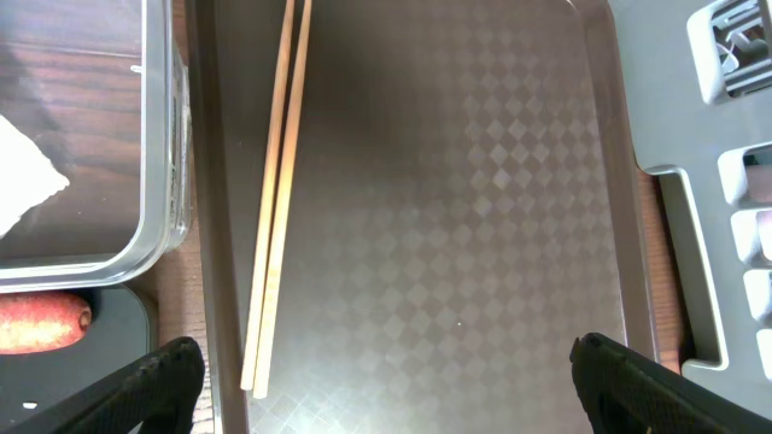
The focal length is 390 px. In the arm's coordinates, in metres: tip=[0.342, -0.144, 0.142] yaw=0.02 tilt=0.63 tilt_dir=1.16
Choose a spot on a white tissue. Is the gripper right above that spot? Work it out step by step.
White tissue: at (33, 181)
Where the gripper would land: (314, 298)
Gap right in the image ≈ -0.141 m
Gap up in the image ≈ 0.060 m
Image right, in the arm's axes = (cos(yaw), sin(yaw)) = (cos(0.02), sin(0.02)) = (1.000, 0.020)
Image up, in the arm's axes = (-sin(yaw), cos(yaw)) = (-0.020, 1.000)
Move = gap right · image right + gap up · image up = -0.141 · (1.000, 0.020) + 0.060 · (-0.020, 1.000) = (-0.142, 0.057) m
Target = tip + move = (0.342, -0.144) + (-0.142, 0.057) = (0.200, -0.087) m
Length of the move = √((-0.142)² + 0.057²) = 0.153 m
Lined up (within 0.02 m)? 0.153 ≥ 0.02, so no
